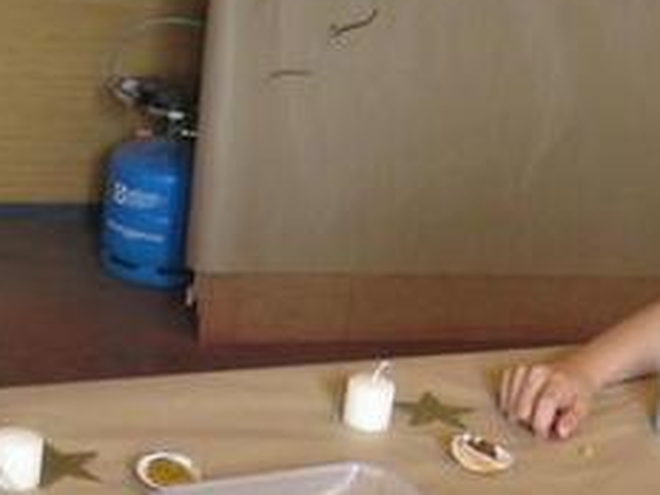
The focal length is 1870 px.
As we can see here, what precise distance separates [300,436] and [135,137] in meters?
2.62

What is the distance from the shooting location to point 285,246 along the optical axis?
11.9 ft

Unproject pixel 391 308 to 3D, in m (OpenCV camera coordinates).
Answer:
(0.12, 0.12, 3.80)

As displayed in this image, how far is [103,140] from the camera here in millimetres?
4256

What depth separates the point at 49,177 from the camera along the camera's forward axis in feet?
14.0

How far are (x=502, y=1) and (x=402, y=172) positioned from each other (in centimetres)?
38

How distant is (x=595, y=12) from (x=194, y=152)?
0.84 meters

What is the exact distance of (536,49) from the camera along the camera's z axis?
12.2ft

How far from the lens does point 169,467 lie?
1527 mm

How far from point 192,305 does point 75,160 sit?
622 millimetres

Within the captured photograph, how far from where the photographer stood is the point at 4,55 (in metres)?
4.11

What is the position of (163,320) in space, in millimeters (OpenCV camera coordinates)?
(-337, 147, 3776)

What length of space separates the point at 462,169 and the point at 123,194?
2.31 ft

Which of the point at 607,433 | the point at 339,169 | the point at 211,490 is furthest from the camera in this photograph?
the point at 339,169

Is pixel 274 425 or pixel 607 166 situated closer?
pixel 274 425

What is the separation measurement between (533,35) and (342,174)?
469 mm

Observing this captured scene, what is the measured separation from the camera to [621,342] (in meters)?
1.89

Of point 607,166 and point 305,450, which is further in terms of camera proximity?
point 607,166

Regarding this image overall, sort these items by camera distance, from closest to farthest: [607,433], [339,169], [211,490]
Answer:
[211,490], [607,433], [339,169]

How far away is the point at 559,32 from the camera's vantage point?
12.2 ft

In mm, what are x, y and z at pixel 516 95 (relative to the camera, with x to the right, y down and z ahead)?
(368, -299, 3724)

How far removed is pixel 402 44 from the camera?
3.60 m

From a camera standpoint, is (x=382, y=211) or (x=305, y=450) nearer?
(x=305, y=450)
